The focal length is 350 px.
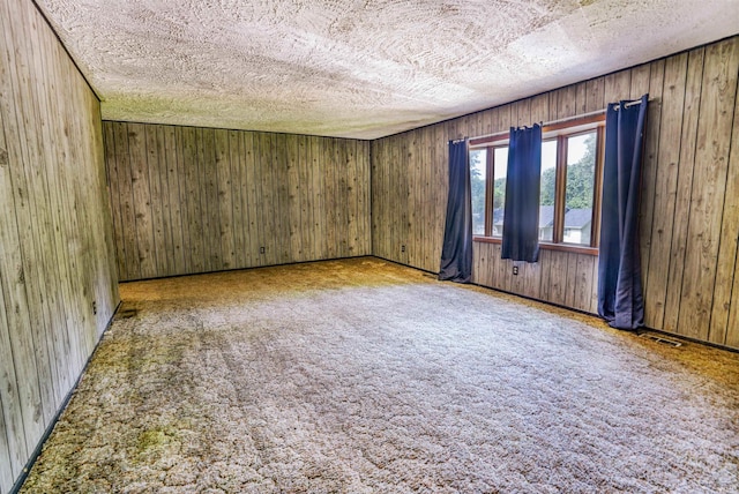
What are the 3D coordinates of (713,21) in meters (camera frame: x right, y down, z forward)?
(2.29, -1.50, 2.36)

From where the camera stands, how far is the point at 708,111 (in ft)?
9.09

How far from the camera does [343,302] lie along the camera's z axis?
4.14 meters

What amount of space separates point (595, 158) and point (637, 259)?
1.09 m

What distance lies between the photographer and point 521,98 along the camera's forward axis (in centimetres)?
410

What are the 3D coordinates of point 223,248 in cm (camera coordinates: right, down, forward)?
(-247, 3, 599)

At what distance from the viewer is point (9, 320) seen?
5.08 ft

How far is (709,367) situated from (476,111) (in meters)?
3.59

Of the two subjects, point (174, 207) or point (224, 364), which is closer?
point (224, 364)

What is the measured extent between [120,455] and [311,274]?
4073mm

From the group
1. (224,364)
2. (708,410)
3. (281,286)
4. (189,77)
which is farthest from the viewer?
(281,286)

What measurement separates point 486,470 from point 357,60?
2.97 meters

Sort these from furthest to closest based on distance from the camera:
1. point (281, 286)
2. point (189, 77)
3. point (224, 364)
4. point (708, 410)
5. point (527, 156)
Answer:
point (281, 286)
point (527, 156)
point (189, 77)
point (224, 364)
point (708, 410)

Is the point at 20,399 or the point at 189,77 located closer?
the point at 20,399

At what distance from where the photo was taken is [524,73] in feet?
10.8

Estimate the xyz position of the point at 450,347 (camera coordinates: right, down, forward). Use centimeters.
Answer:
(67, 83, 289)

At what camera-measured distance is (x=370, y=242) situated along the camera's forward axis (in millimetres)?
7395

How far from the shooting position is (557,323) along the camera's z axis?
340cm

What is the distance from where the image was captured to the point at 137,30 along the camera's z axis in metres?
2.40

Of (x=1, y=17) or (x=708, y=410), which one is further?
(x=708, y=410)

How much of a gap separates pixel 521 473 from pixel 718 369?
1.99 metres

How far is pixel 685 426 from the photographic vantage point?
1879 millimetres

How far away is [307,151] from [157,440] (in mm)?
5507
